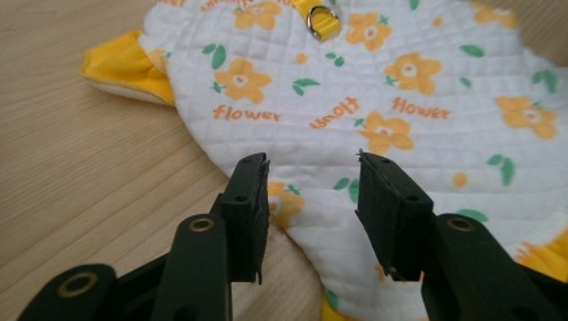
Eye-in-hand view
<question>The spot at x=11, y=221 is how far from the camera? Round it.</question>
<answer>Approximately 5 inches</answer>
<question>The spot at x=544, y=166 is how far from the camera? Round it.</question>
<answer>Approximately 5 inches</answer>
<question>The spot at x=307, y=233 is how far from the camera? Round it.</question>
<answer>Approximately 4 inches</answer>
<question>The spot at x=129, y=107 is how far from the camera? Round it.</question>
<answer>Approximately 6 inches</answer>
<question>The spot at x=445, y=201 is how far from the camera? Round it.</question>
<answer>Approximately 5 inches</answer>
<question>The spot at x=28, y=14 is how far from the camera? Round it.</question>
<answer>Approximately 8 inches</answer>
